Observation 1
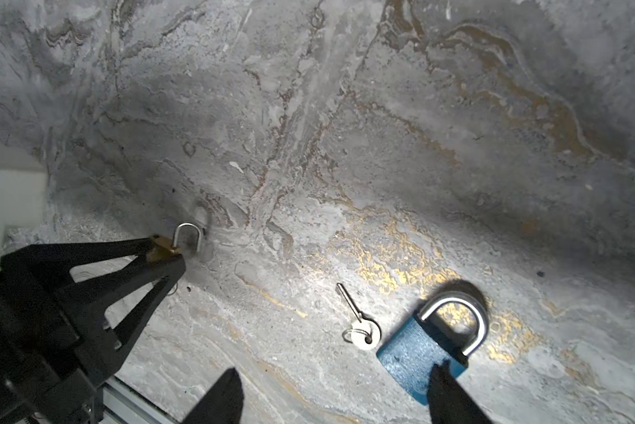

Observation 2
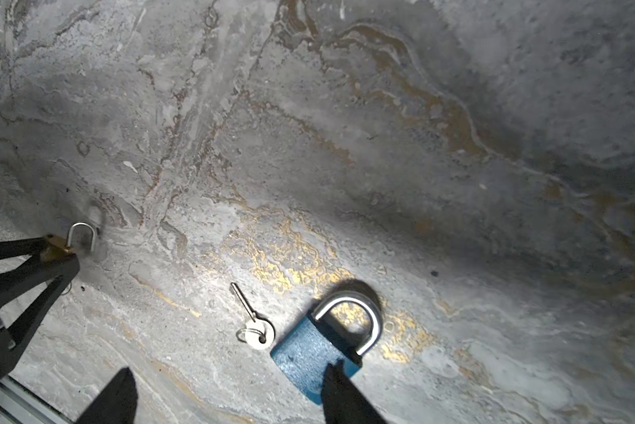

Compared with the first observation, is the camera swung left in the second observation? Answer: no
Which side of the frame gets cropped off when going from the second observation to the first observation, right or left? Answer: right
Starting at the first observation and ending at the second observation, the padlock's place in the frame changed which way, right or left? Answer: left
